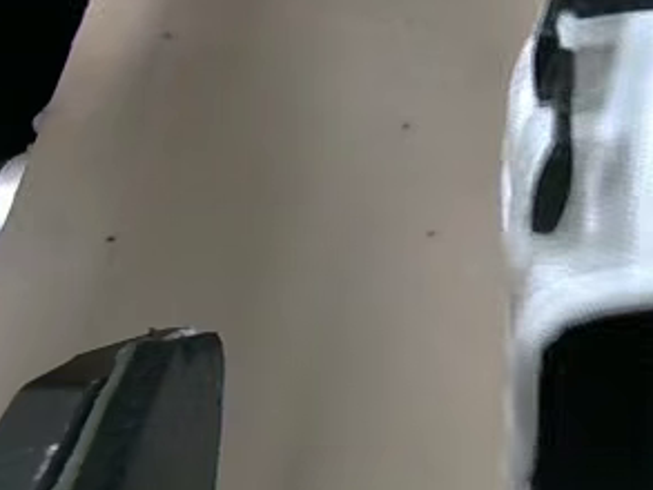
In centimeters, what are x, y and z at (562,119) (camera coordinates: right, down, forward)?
(3.6, -1.9, 13.1)

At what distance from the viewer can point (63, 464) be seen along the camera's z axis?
6.6 centimetres

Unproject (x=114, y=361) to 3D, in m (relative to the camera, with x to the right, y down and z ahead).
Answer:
(-0.019, 0.010, 0.080)

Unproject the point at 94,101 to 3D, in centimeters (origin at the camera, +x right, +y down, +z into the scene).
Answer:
(-6.1, -3.8, 24.3)

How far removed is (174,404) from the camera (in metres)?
0.081

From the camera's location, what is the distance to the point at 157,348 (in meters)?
0.084

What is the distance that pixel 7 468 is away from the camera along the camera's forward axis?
0.218 ft

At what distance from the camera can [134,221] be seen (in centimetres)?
21.3

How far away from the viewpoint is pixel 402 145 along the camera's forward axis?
0.693 feet

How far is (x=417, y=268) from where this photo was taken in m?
0.186

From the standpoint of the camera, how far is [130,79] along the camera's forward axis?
0.245 metres

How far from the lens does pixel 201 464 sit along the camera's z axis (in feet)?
0.292
